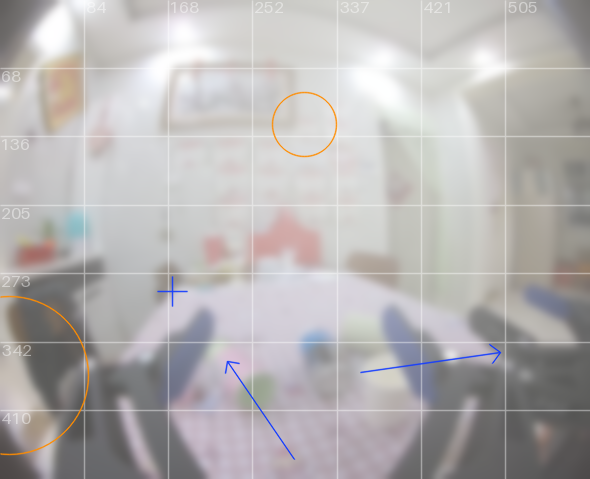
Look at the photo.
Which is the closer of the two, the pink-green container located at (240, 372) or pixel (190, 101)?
the pink-green container located at (240, 372)

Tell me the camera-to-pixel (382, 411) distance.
20 centimetres

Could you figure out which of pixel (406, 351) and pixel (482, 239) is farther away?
pixel (482, 239)

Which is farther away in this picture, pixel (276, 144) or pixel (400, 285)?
pixel (400, 285)

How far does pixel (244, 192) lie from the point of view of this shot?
143 centimetres

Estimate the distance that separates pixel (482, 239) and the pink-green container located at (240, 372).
240 centimetres

